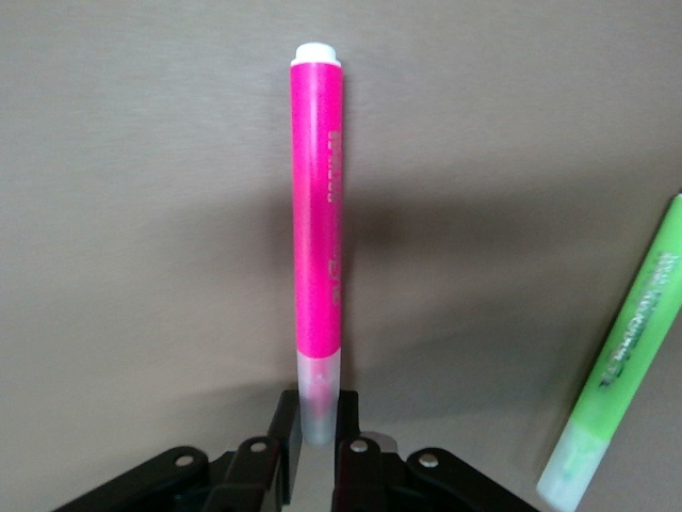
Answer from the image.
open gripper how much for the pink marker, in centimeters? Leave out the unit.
1.5
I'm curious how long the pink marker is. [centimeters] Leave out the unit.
13.2
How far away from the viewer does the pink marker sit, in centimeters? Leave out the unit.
11.2
